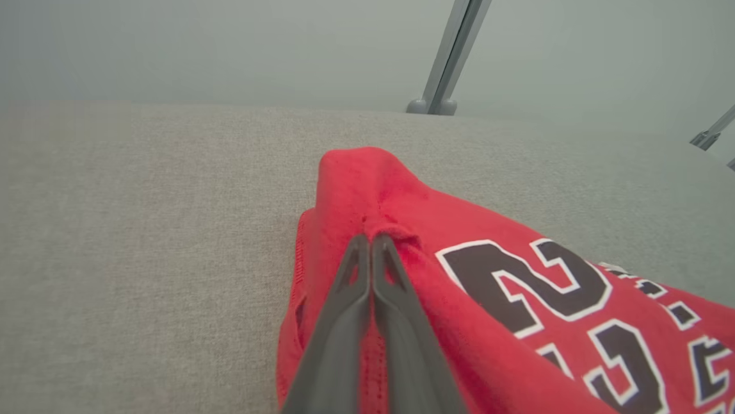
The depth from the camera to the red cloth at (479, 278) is 133 mm.
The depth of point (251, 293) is 164 mm.
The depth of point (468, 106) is 706 mm.
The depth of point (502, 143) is 330 mm.
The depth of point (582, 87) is 722 mm.
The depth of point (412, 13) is 526 mm.
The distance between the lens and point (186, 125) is 263 mm.
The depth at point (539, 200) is 263 mm.
